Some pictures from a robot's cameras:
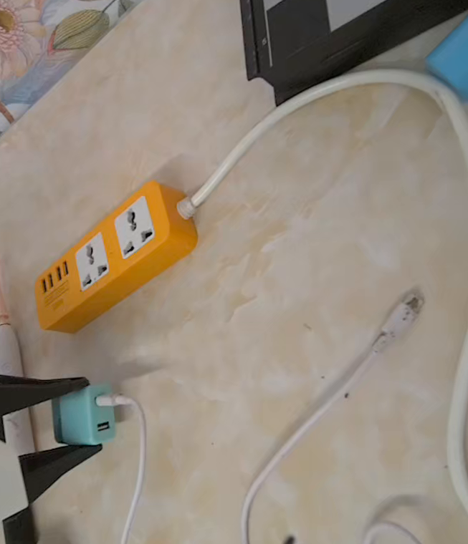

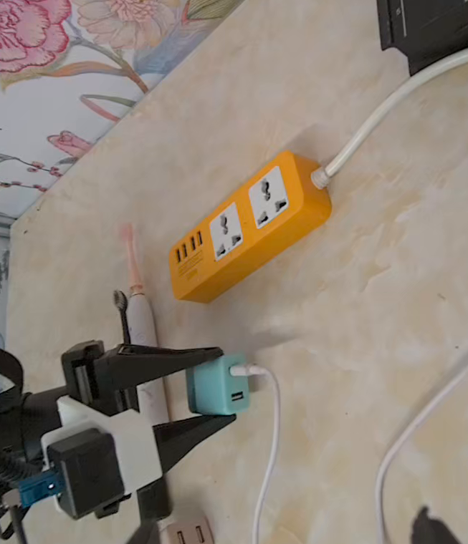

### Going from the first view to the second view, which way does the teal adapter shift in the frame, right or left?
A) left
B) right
B

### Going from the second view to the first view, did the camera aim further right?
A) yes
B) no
A

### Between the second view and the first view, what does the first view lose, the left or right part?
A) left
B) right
A

